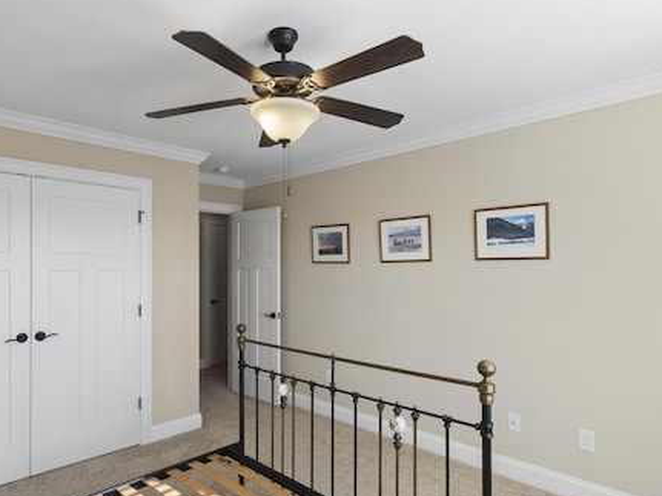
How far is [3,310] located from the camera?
2.72 metres

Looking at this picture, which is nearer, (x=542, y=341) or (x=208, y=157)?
(x=542, y=341)

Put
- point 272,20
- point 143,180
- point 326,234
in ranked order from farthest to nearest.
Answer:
point 326,234
point 143,180
point 272,20

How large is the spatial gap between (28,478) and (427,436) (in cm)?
284

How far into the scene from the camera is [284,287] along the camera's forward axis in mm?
4578

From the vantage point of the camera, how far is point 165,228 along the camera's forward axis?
11.9 feet

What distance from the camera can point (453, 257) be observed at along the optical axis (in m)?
3.40

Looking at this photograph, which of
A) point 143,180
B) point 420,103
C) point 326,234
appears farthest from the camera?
point 326,234

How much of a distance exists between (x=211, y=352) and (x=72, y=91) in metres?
4.52

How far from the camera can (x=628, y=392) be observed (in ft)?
8.83

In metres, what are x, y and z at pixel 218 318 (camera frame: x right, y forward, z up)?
(-1.67, 6.51, -1.05)

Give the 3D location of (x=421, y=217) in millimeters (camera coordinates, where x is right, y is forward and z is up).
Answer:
(681, 3577, 231)

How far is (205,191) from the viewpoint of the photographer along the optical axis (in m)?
4.72

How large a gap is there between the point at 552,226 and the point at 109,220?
304 centimetres

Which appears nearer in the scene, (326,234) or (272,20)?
(272,20)

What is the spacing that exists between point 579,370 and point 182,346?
2888 mm

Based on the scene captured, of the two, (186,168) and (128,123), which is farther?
(186,168)

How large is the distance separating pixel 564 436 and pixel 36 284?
3.54 metres

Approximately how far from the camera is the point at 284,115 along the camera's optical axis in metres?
1.78

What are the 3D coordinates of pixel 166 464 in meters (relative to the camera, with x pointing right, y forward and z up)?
(-1.18, 3.07, -1.55)

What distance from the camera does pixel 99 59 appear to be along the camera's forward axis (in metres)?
2.12

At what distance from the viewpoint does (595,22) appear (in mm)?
2047

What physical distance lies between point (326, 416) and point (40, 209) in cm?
290
